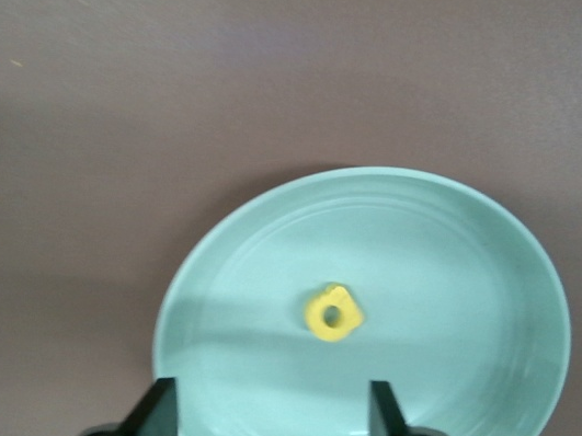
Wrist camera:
What advance is still needed to bring the fingertips level with the green plate at (x=458, y=291), in centimeters? Answer: Approx. 5.4 cm.
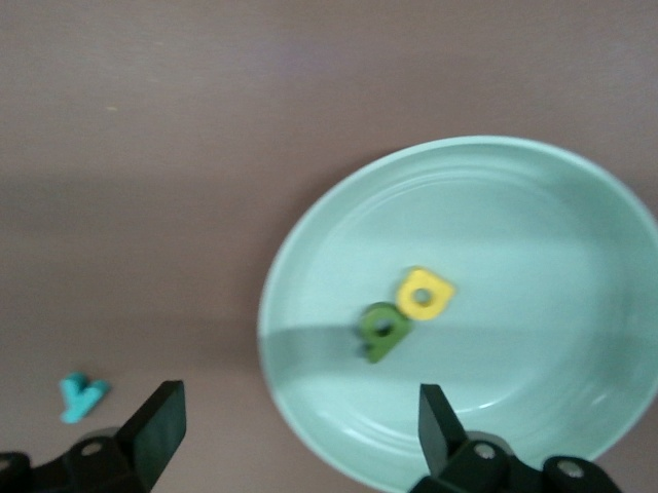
What advance is still needed to bring the fingertips level with the green plate at (x=540, y=351), in centimeters? Answer: Approx. 5.3 cm.
